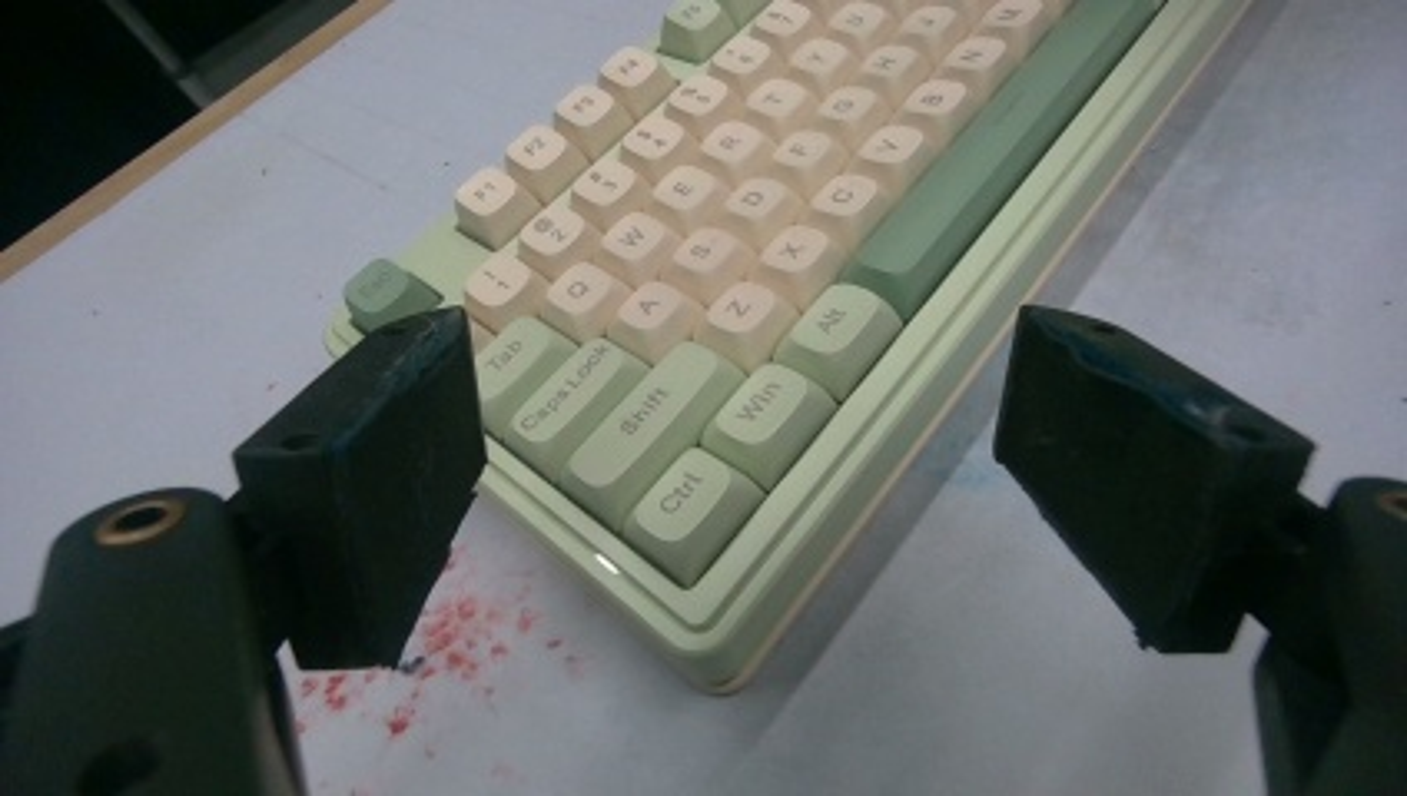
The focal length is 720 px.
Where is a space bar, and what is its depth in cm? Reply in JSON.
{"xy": [910, 253], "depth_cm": 15.0}
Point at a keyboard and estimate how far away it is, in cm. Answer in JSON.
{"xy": [744, 253], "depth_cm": 16.4}
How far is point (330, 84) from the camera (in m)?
0.36
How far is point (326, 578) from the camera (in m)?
0.07
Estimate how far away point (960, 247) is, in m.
0.15
